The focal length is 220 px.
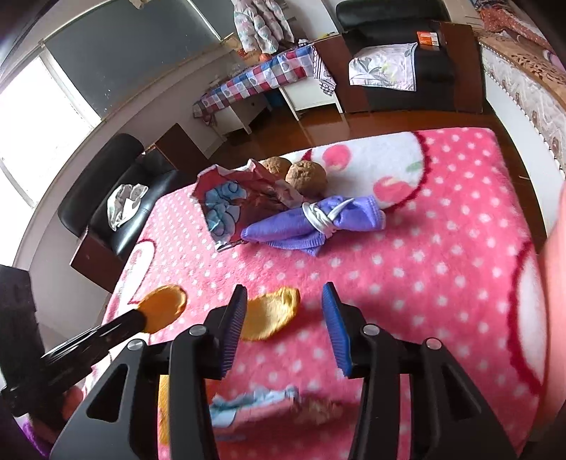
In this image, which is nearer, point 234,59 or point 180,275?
point 180,275

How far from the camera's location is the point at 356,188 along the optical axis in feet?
0.576

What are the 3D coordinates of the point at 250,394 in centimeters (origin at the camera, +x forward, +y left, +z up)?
(11.2, 2.2, -10.4)

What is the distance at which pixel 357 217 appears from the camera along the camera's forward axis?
5.29 inches

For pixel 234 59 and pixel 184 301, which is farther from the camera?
pixel 234 59

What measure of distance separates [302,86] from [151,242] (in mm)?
1389

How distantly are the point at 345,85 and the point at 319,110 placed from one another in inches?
17.57

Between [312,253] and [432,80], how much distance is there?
1211 millimetres

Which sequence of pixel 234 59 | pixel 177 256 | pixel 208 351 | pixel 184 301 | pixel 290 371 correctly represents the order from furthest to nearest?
pixel 234 59 > pixel 177 256 > pixel 184 301 > pixel 290 371 > pixel 208 351

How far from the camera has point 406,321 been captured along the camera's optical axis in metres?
0.102

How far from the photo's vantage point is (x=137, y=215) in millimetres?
935

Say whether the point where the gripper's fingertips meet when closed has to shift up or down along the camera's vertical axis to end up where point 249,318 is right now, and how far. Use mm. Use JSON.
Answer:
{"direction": "down", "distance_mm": 23}

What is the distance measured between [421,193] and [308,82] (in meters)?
1.403

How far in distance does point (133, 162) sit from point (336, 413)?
63.30 inches

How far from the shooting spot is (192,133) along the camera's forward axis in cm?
172.5

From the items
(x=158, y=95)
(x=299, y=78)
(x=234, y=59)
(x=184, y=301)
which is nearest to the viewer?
(x=184, y=301)

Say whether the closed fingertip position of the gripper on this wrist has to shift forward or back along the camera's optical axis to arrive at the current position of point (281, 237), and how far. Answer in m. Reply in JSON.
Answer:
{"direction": "forward", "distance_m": 0.029}

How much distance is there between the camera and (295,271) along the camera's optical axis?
160 mm

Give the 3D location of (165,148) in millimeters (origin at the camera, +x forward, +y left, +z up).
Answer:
(926, 601, 429)

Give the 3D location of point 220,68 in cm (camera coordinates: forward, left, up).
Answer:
(172.0, 66.2, 172.0)

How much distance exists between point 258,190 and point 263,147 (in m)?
1.461

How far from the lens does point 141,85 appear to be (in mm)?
1200

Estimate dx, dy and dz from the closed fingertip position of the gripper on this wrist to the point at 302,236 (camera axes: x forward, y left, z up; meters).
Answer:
(0.027, -0.012, 0.034)

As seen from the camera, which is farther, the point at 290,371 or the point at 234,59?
the point at 234,59

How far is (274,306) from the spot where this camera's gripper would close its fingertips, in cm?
1.5

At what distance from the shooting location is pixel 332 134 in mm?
1184

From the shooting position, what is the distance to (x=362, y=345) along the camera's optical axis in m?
0.070
